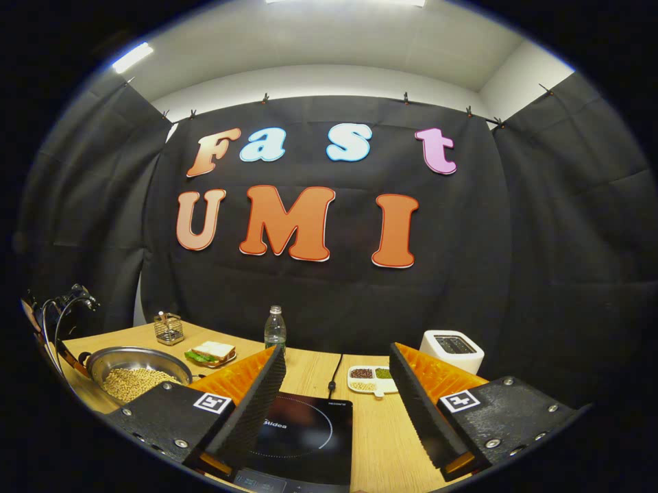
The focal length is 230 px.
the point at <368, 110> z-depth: 76.3cm
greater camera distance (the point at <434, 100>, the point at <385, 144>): The point at <434, 100>
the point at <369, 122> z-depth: 75.1cm
